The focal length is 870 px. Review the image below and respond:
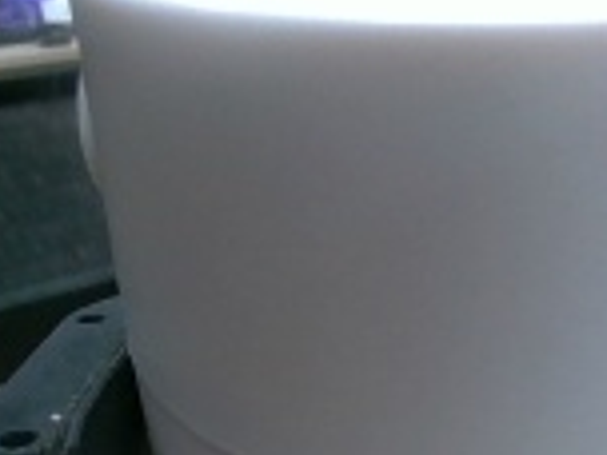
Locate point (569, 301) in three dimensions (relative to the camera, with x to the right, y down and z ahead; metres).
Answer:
(0.015, 0.004, 0.047)

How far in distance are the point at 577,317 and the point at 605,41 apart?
0.015 metres

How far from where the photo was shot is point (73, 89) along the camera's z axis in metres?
1.867

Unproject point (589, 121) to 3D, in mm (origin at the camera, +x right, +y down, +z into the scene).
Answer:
(14, -5, 42)

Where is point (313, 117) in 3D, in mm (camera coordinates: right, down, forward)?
(1, -5, 44)

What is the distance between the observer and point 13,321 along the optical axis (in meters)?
0.146

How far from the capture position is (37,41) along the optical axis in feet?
5.068

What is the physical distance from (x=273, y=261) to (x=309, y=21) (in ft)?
0.045

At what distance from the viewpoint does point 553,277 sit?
0.046 metres

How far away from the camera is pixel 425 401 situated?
50 millimetres

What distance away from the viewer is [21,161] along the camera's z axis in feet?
0.811

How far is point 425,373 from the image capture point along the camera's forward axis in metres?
0.049

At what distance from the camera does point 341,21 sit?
42 millimetres

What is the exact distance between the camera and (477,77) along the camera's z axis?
4.1cm
